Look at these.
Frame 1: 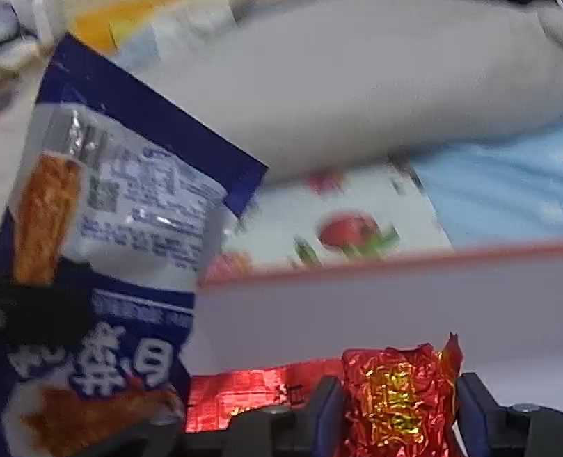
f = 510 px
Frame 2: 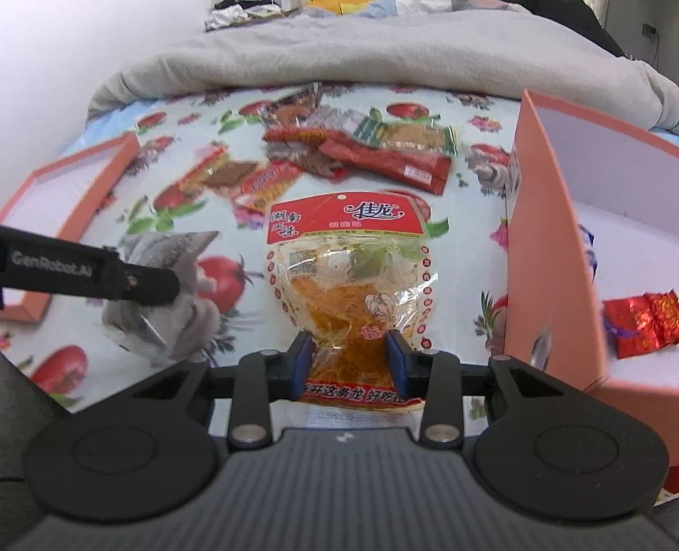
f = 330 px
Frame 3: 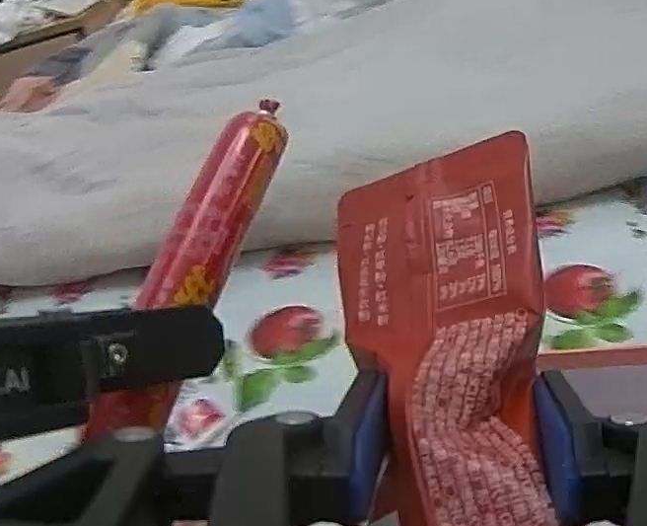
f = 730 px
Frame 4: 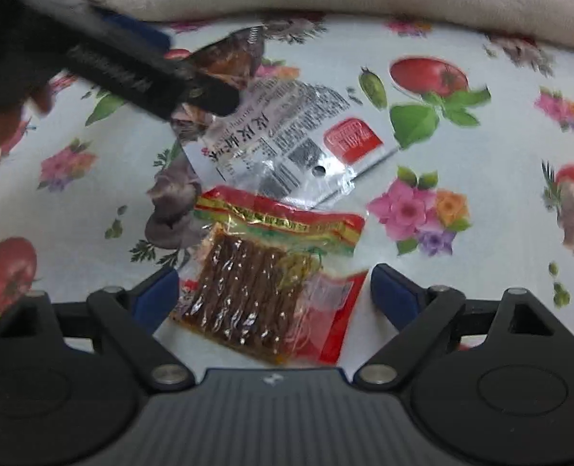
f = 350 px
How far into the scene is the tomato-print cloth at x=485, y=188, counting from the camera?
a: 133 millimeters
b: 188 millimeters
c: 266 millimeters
b
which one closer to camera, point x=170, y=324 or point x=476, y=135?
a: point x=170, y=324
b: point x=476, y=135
a
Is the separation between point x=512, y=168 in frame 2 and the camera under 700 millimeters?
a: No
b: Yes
b
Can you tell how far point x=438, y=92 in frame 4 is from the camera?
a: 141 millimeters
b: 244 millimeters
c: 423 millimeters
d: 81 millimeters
b
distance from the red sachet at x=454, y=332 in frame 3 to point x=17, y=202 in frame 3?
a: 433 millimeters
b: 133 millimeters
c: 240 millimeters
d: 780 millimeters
d
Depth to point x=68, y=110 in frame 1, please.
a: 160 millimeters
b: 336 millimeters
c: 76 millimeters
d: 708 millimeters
a
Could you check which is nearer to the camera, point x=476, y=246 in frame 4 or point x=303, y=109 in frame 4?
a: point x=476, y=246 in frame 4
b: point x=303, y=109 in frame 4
a
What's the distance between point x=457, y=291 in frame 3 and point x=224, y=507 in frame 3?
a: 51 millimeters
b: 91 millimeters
b
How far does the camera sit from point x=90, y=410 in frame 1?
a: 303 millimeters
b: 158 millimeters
b
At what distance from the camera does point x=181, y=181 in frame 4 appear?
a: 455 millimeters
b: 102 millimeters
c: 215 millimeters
c
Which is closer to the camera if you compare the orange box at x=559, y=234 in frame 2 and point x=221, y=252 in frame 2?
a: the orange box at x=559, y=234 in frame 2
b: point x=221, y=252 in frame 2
a
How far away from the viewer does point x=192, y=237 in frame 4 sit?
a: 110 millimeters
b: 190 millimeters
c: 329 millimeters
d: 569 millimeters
b
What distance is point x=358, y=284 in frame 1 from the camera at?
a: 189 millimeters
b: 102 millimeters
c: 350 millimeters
c
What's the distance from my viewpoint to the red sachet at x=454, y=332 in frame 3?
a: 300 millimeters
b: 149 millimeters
b
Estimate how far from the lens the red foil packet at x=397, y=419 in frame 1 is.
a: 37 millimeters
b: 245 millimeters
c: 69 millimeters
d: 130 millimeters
d
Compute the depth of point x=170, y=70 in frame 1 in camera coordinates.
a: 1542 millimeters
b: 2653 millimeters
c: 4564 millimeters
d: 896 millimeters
d
